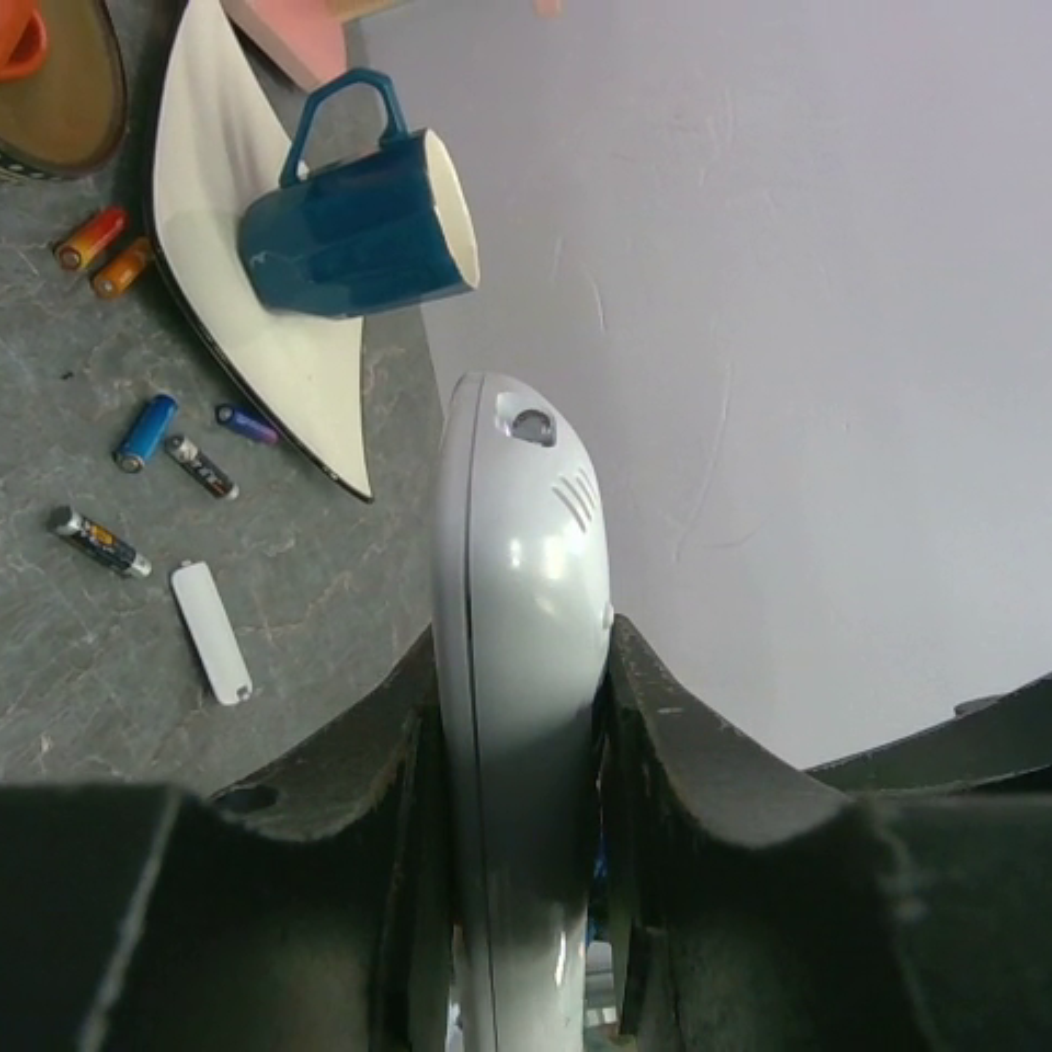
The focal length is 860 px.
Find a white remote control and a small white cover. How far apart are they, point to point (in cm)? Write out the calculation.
White remote control: at (524, 549), depth ≈ 8.8 cm
Small white cover: at (213, 634), depth ≈ 36.2 cm
Offset in the image plane ≈ 14.5 cm
Depth offset = 36.2 - 8.8 = 27.4 cm
Total distance = √(offset in the image plane² + depth offset²) = √(14.5² + 27.4²) = 31.0 cm
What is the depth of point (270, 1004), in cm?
5.2
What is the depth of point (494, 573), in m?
0.087
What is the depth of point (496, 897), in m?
0.099
